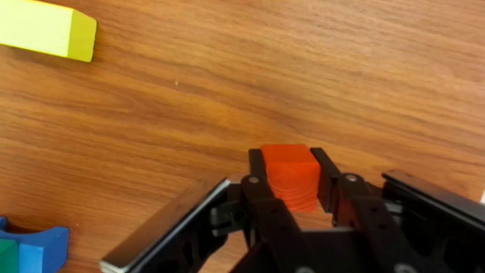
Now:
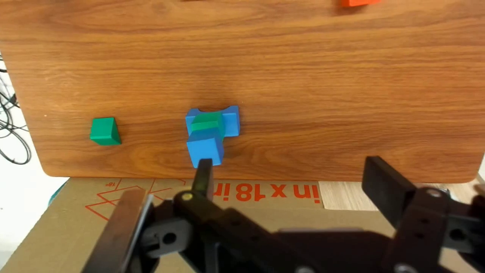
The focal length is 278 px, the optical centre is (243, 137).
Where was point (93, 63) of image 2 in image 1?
out of view
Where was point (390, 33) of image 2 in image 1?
hidden
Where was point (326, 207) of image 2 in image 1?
out of view
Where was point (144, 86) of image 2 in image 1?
out of view
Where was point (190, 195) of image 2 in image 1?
on the gripper
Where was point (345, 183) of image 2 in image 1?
out of view
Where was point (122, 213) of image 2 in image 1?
on the gripper
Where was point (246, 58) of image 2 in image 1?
[95, 163]
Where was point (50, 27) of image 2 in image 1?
out of view
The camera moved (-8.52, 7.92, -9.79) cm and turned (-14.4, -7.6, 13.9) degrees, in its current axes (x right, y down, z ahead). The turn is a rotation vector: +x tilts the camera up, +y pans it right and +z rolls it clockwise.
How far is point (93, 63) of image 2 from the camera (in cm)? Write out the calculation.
Match in image 1: out of view, so can't triangulate
Depth ≈ 34.2 cm
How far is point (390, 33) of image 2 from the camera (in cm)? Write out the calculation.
Match in image 1: hidden, so can't triangulate
Depth ≈ 29.7 cm
